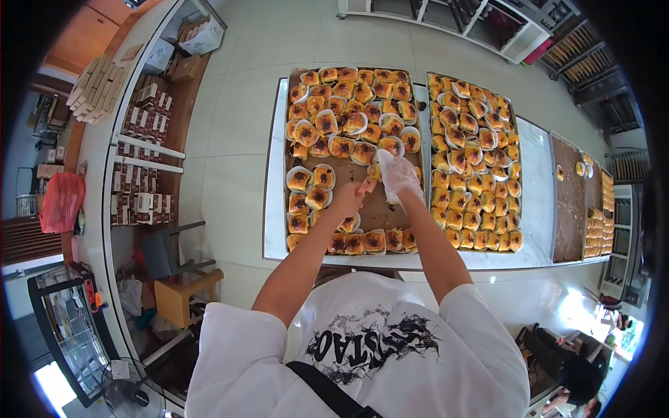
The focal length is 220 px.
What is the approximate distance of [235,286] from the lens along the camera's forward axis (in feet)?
4.993

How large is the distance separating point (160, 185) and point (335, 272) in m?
1.750

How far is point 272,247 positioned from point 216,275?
1115mm

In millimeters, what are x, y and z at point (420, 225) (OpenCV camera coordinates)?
(184, 1, 407)

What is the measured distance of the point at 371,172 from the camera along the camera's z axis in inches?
21.93

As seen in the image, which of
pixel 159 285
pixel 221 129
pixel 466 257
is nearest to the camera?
pixel 466 257

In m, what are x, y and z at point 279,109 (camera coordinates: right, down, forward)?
(-0.159, -0.365, 0.593)

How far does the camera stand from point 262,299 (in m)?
0.343

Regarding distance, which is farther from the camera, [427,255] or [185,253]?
[185,253]

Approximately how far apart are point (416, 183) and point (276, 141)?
42.0 cm

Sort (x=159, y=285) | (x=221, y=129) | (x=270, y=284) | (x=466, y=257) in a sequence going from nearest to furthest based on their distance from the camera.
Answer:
(x=270, y=284)
(x=466, y=257)
(x=159, y=285)
(x=221, y=129)

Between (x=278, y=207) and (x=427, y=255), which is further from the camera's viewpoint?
(x=278, y=207)

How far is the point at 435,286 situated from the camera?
1.156 feet

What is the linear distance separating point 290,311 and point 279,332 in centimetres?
6.9

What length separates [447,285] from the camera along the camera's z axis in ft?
1.070

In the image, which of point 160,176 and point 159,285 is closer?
point 159,285

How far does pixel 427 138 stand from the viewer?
565mm

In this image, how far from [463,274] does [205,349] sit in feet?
1.402

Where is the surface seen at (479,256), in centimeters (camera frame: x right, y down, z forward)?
(50.7, 10.6, 58.9)

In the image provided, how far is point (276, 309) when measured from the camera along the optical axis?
0.330 metres

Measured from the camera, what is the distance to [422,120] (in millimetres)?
578

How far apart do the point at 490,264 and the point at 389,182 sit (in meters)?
0.473

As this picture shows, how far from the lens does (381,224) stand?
1.970 ft
